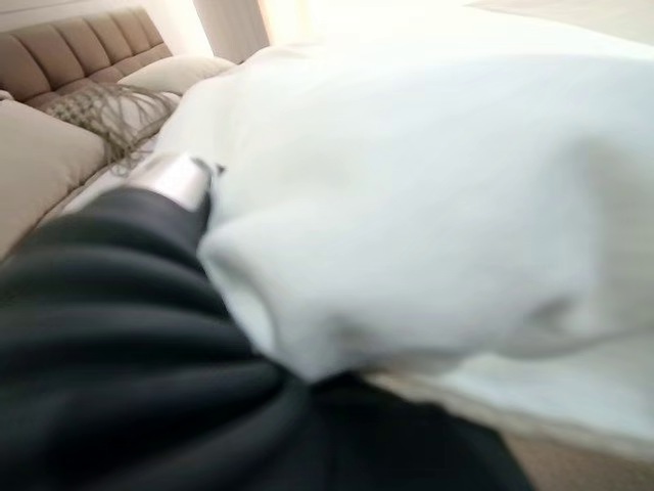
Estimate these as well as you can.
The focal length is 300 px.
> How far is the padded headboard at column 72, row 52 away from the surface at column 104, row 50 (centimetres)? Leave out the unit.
16.7
